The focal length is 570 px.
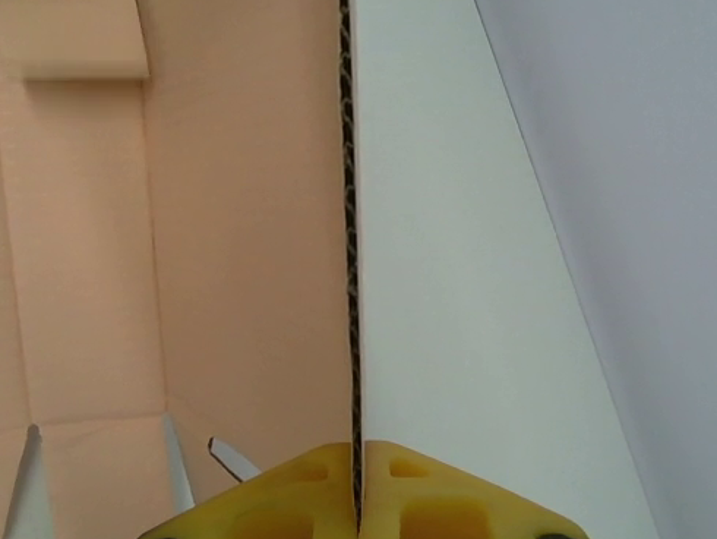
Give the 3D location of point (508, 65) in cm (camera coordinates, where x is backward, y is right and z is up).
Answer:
(-50.2, 13.3, 18.1)

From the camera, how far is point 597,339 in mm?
485

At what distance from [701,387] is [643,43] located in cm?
26.5

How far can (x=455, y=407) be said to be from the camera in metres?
0.330

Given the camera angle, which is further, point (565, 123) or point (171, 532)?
point (565, 123)

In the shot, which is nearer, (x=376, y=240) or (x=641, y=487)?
(x=376, y=240)

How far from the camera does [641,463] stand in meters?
0.472

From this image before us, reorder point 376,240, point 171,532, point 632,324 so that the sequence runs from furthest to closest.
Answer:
1. point 632,324
2. point 376,240
3. point 171,532

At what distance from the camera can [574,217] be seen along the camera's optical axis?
48.5 centimetres

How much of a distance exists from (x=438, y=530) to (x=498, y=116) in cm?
43.6

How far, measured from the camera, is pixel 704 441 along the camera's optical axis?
440mm

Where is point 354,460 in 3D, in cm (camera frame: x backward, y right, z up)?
(-8.0, -0.1, -2.7)

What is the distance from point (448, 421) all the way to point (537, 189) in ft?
0.789

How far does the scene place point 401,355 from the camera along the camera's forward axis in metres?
0.310

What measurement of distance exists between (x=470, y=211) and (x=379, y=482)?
1.099 feet

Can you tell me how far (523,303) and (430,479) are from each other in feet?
1.156

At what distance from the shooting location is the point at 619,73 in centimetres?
44.5

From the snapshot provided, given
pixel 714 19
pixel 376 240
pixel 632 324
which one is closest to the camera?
pixel 376 240

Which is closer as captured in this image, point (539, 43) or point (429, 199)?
point (429, 199)

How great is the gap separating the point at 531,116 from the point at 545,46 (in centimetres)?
5.8

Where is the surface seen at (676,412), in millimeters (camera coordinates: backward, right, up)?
(-453, 251, -112)

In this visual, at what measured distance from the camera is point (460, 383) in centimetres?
33.8

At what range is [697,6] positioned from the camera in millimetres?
403
